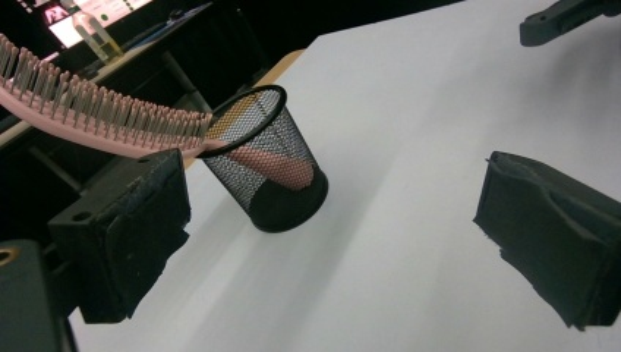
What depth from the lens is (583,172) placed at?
0.205 m

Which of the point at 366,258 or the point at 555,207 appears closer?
the point at 555,207

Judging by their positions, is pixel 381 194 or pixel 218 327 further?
pixel 381 194

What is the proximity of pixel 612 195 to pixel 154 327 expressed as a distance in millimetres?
339

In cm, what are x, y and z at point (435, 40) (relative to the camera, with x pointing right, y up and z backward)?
(16.5, 17.9, -41.6)

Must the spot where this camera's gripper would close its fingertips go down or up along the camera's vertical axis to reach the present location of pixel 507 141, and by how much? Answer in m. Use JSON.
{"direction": "up", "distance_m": 0.023}

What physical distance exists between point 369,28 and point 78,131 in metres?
0.501

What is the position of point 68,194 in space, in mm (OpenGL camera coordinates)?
(-1071, -79, -1393)

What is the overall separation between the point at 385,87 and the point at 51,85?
324 mm

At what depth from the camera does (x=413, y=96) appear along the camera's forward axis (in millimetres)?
350

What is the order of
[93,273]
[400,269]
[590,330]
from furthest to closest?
[400,269], [590,330], [93,273]

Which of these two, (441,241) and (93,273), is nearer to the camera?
(93,273)

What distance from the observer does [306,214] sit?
0.915 feet

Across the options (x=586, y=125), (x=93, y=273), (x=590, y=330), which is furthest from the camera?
(x=586, y=125)

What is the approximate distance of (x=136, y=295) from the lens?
0.232 feet

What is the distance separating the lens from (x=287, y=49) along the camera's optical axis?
1.507 meters

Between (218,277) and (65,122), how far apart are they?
16.8cm

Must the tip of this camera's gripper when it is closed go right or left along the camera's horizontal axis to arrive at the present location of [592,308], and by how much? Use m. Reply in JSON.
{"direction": "right", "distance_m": 0.050}

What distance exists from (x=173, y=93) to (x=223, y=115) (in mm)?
1686

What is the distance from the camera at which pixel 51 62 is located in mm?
1303

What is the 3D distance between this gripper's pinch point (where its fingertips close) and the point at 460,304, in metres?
0.132

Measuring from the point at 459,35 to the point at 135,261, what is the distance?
1.458 ft

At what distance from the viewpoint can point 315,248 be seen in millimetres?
253

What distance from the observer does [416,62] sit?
398 mm

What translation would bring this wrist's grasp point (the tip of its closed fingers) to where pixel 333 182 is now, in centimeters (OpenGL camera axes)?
(1.7, -1.1, -19.4)

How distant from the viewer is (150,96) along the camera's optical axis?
1.686 m

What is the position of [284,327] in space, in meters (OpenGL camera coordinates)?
(-0.017, -0.102, -0.214)
